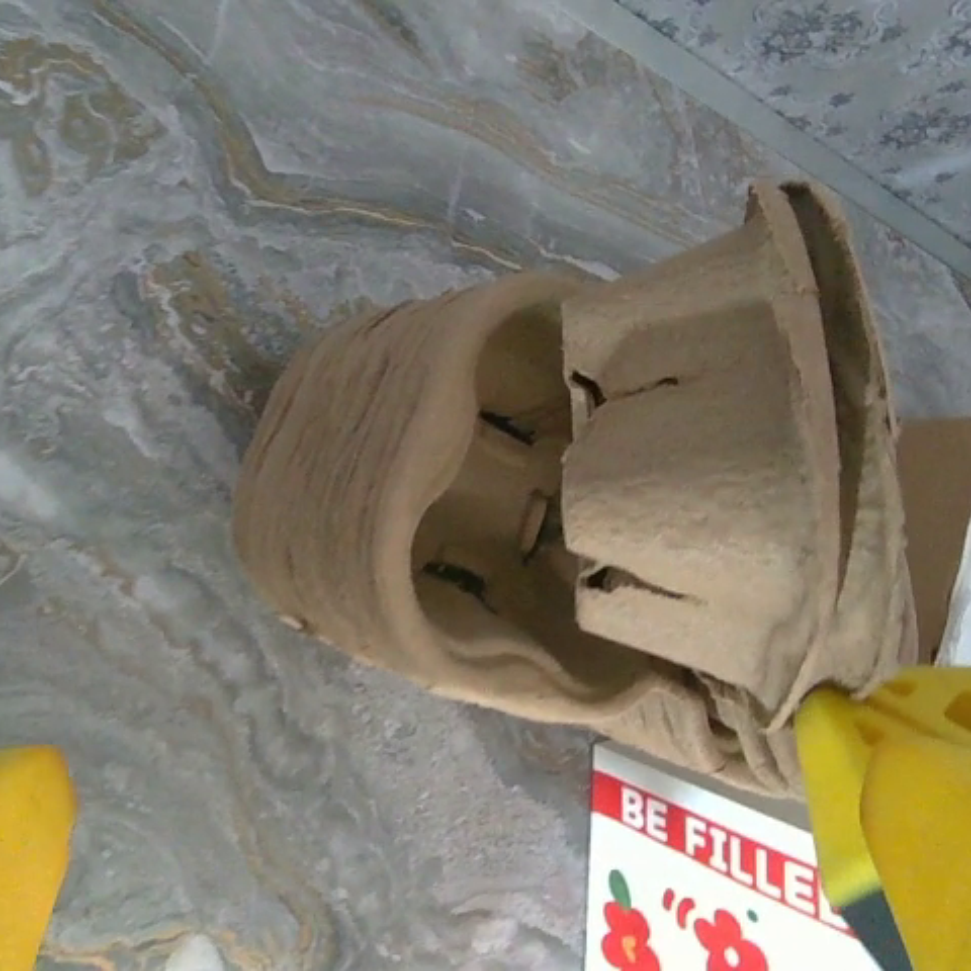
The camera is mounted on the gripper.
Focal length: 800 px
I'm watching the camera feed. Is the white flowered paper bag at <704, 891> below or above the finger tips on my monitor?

The white flowered paper bag at <704, 891> appears below the finger tips in the photo.

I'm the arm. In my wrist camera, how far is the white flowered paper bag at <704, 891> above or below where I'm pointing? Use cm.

Shift 21.7 cm down to line up.

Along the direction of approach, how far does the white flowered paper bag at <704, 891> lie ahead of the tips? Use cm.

Something like 15.2 cm.

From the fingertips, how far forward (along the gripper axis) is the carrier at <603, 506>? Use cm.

It's 7.3 cm.

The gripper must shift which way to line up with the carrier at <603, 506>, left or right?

right

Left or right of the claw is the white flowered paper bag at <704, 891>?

Right.

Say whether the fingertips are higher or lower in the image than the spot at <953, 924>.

The fingertips are higher in the image.

